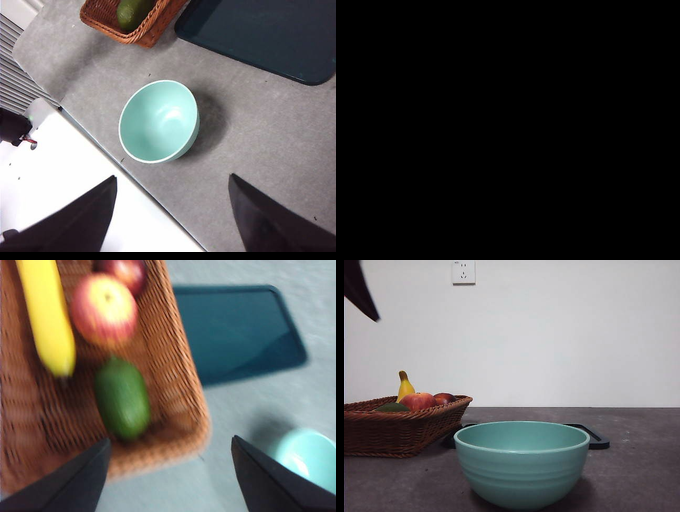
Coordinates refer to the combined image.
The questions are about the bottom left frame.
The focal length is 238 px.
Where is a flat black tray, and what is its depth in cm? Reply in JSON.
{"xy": [236, 333], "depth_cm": 39.1}
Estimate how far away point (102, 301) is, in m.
0.24
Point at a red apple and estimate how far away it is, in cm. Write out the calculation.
Position in the image: (104, 310)
Endpoints: (80, 332), (128, 289)
Apparent size = √((128 − 80)² + (332 − 289)²) = 64 px
Physical size ≈ 6.9 cm
Depth = focal length × physical size ÷ apparent size = 238 × 6.9 ÷ 64 = 25.7 cm
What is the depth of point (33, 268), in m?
0.24
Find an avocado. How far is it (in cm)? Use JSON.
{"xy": [122, 397], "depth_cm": 23.7}
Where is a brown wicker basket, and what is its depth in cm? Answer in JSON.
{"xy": [192, 407], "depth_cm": 26.1}
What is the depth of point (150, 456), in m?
0.23
